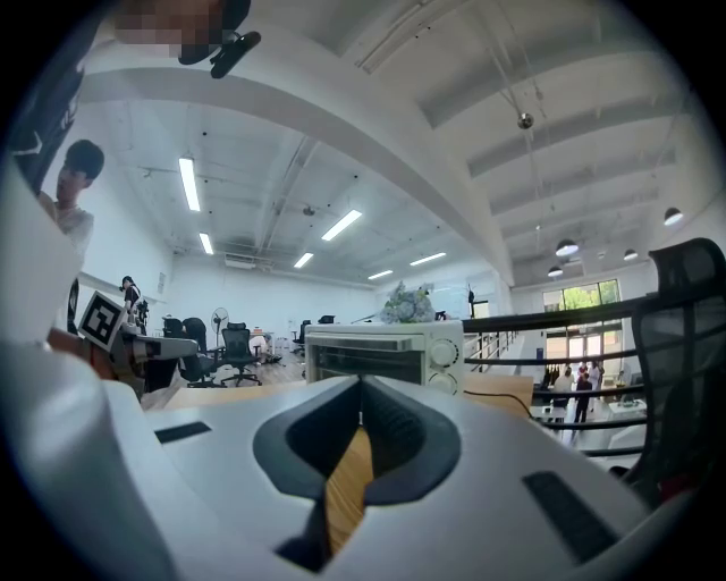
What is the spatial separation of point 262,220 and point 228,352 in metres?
2.968

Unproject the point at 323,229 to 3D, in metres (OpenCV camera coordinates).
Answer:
(-1.213, -1.830, 4.813)

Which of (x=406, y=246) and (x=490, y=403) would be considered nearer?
(x=490, y=403)

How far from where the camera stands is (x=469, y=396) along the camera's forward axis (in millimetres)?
494

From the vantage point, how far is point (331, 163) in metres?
2.600

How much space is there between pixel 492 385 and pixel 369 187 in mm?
3824

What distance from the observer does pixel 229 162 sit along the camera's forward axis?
1.973 metres

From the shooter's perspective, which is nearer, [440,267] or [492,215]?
[492,215]

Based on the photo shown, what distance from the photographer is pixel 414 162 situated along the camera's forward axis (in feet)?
3.915

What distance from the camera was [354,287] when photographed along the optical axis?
7336 mm

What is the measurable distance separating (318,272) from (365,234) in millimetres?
2425

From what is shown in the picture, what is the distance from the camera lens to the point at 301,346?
579.8 centimetres

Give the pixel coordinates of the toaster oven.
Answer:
[386, 352]

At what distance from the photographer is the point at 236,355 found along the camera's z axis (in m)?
2.541

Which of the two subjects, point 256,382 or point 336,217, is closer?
point 256,382

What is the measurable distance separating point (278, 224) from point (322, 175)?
2066 millimetres

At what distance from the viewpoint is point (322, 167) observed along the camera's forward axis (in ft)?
8.683

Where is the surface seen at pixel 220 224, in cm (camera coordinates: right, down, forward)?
(-375.4, -176.2, 350.6)
